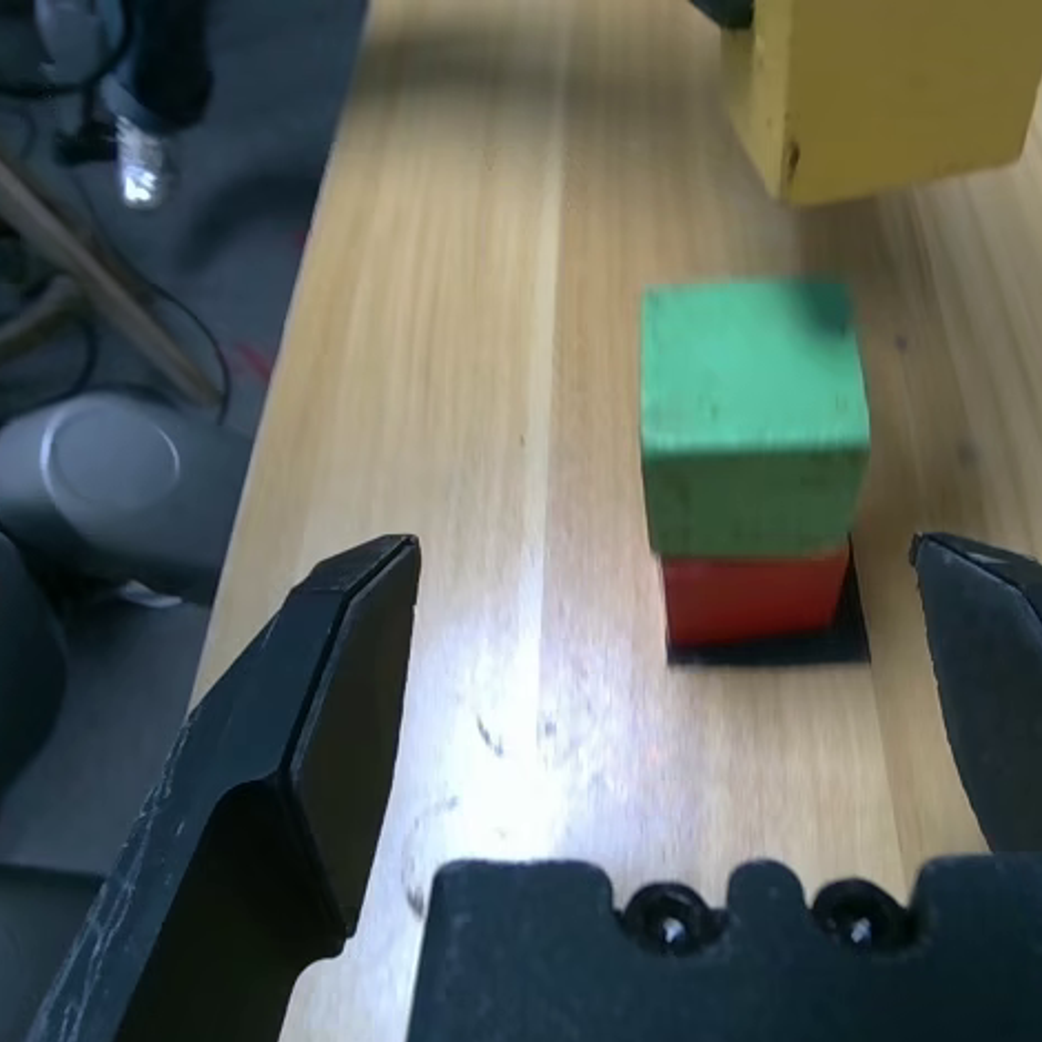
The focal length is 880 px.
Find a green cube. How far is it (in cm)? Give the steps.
Position in the image: (752, 371)
Opposite edges: (754, 282), (754, 557)
Apparent span = 557 - 282 = 275 px
Physical span ≈ 5.2 cm
Depth = focal length * physical span / apparent span = 880 * 5.2 / 275 = 16.6 cm
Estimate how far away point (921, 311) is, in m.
0.256
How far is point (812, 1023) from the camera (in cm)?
5.4
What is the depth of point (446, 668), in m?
0.213
